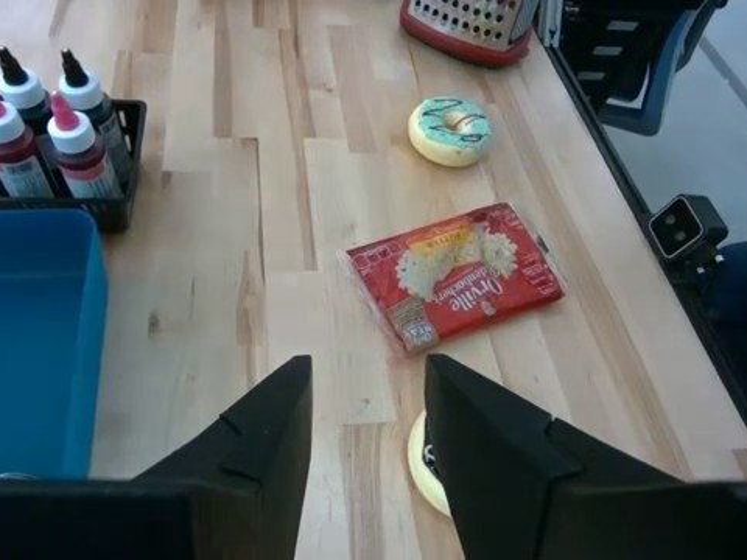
Prompt: If the small dark bottle at 84,95 rolls and bumps the donut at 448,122, does the donut get pushed right or left as the camera sees it?
Response: right

Prompt: If the gripper ignored the item closer to the image's bottom edge, which of the donut or the grater would it pick?
Response: the grater

Prompt: Leave the rightmost of the two items and take the other. Which one gets taken, the small dark bottle at 84,95 or the grater?
Response: the small dark bottle

Prompt: Would the camera flash's light be stronger by the time it reached the small dark bottle at 84,95 than at the grater?
Response: yes

Prompt: Suppose the wrist-camera picture is spun 180 degrees. Of the donut or the grater, which ends up closer to the image's bottom?
Response: the grater

Prompt: Suppose a depth sensor read the grater as exactly as far away as the small dark bottle at 84,95, and the reading for the small dark bottle at 84,95 was accurate. Was the reading for the grater too high or too low?
Response: too low

